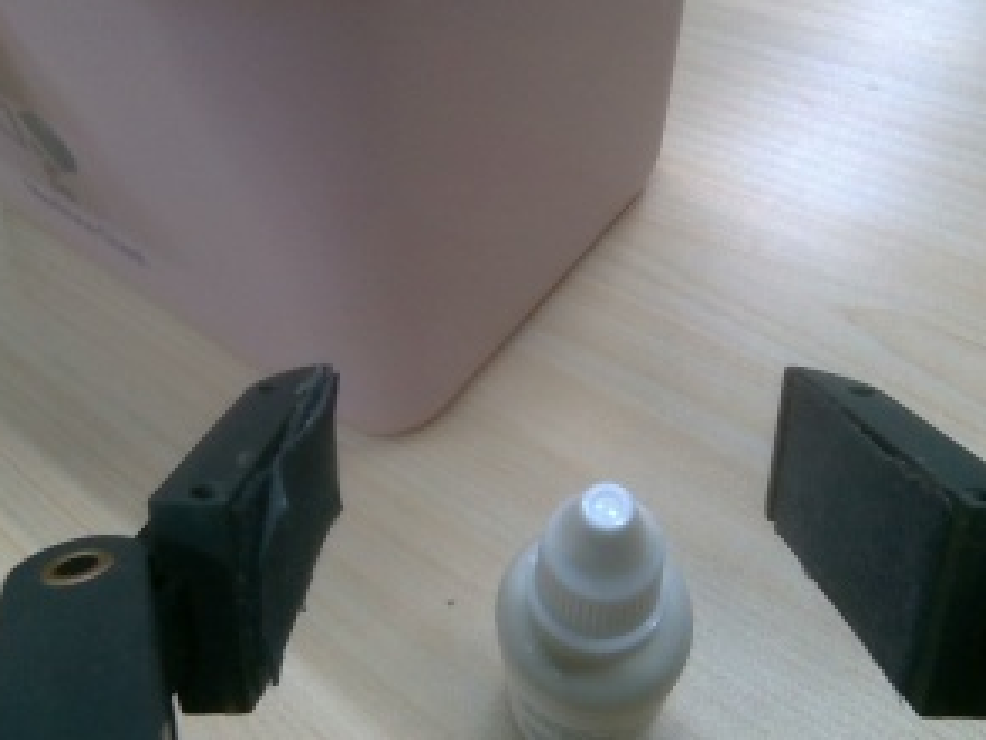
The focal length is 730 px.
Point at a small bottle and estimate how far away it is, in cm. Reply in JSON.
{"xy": [593, 600], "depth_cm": 9.3}
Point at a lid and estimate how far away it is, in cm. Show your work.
Position in the image: (604, 546)
Edge pixels: (538, 563), (662, 576)
Span in the image = sqrt((662 - 538)^2 + (576 - 563)^2) = 125 px
Actual span: about 1.6 cm
Depth = focal length * actual span / span in the image = 730 * 1.6 / 125 = 9.3 cm
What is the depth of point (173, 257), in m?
0.19
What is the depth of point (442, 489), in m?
0.19
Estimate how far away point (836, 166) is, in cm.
25.1
